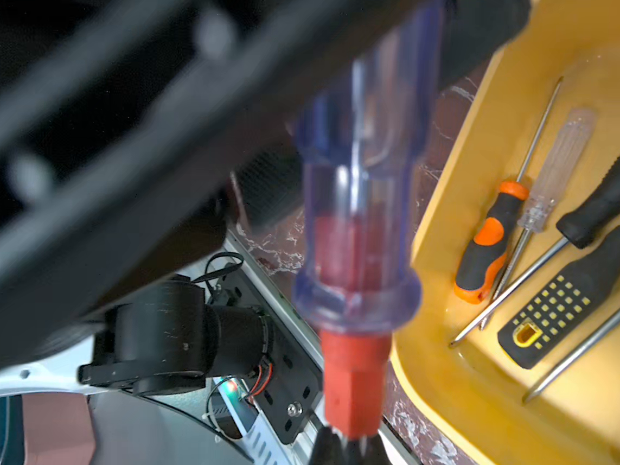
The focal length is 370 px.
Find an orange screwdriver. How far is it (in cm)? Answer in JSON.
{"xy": [482, 261], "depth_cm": 23.5}
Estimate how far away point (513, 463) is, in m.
0.18
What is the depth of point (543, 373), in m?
0.22
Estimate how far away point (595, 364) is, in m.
0.21
